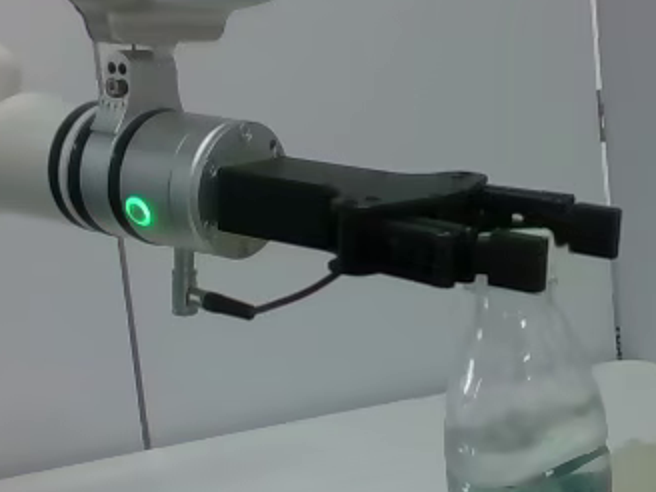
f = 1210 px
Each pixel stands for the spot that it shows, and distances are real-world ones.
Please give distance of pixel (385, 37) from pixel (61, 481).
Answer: Roughly 0.40 meters in a straight line.
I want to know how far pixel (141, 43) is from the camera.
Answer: It's 0.50 meters away.
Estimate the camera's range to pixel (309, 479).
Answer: Pixel (309, 479) sits about 0.78 meters away.
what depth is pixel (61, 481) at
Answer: Approximately 0.84 meters.
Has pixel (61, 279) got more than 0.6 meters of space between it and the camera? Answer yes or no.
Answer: yes
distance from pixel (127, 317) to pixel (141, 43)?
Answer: Best guess: 0.42 meters.
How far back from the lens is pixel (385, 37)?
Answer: Somewhere near 0.94 meters.
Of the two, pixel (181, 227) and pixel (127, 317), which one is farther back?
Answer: Pixel (127, 317) is more distant.
